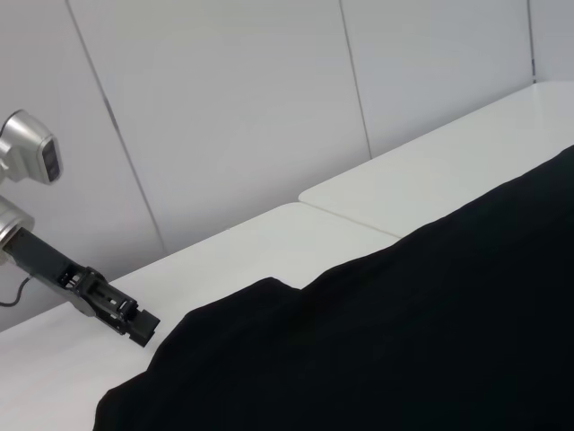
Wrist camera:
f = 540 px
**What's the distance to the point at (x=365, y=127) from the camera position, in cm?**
The point at (x=365, y=127) lies at roughly 92.7 cm from the camera.

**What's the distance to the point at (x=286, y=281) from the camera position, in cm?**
The point at (x=286, y=281) lies at roughly 60.4 cm from the camera.

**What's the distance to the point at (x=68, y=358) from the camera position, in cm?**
The point at (x=68, y=358) lies at roughly 58.1 cm from the camera.

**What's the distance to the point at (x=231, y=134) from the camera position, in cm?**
The point at (x=231, y=134) lies at roughly 83.4 cm from the camera.

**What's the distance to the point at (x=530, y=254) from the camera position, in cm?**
The point at (x=530, y=254) lies at roughly 51.8 cm from the camera.

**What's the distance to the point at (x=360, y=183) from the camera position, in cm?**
The point at (x=360, y=183) lies at roughly 82.4 cm from the camera.

